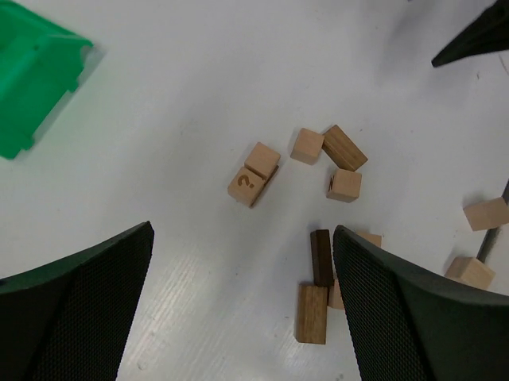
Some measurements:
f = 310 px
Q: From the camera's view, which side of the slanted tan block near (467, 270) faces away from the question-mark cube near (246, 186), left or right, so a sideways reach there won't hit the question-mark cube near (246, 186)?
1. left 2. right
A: 2
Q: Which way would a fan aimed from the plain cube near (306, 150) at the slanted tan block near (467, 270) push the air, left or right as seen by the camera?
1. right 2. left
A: 1
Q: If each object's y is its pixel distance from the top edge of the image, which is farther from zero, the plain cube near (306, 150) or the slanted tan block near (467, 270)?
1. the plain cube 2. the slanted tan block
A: 2
